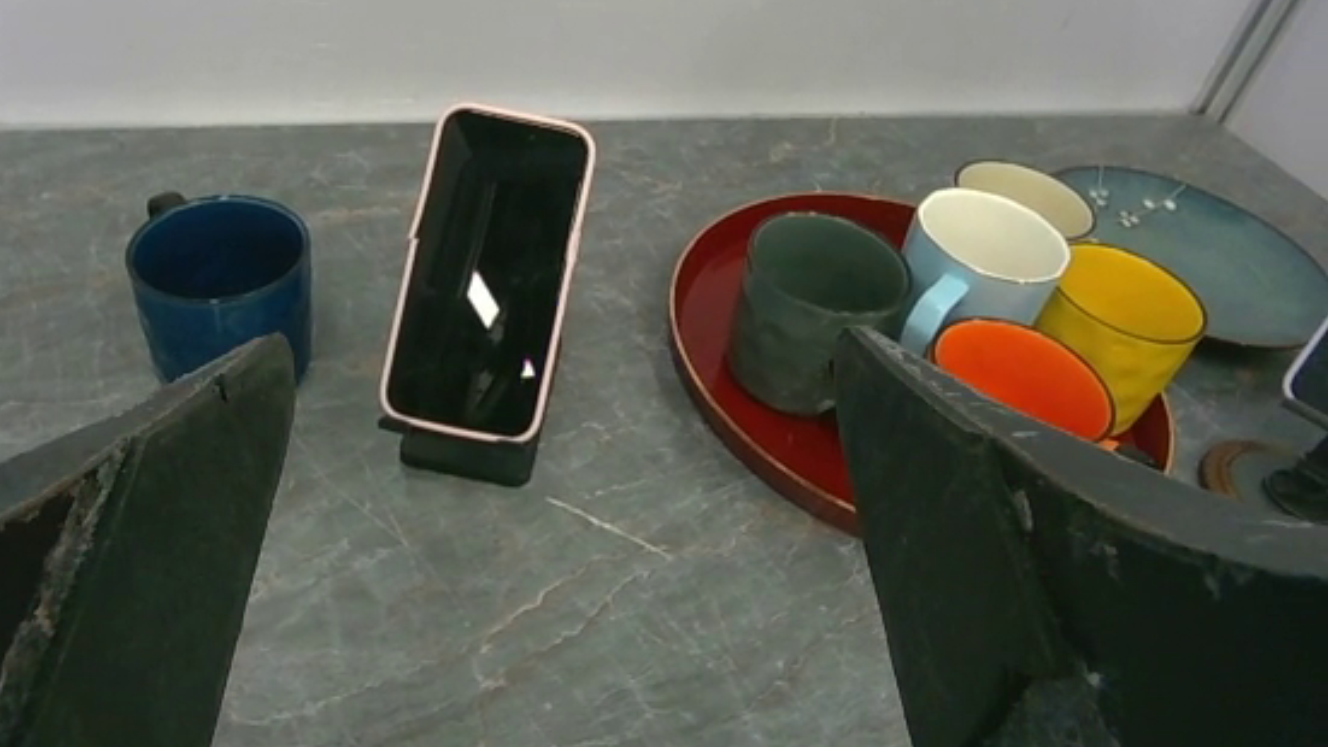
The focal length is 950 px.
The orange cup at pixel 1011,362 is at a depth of 48 cm.
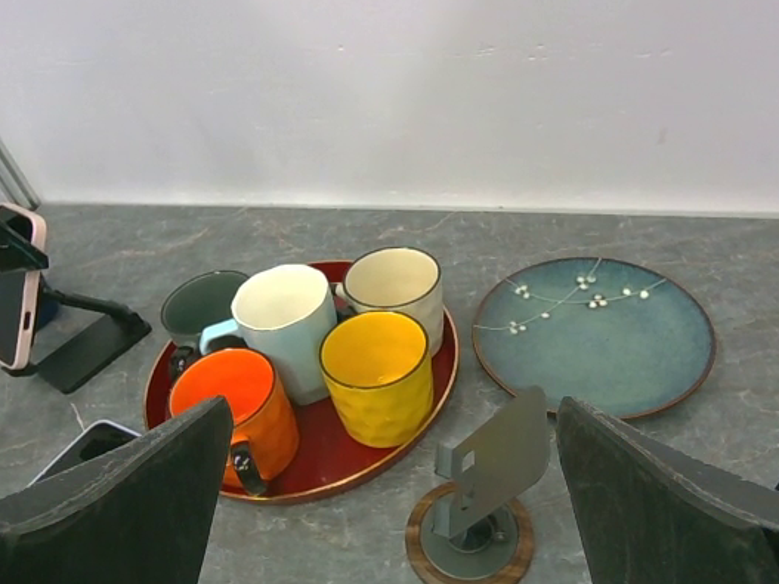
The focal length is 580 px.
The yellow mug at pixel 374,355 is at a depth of 50 cm.
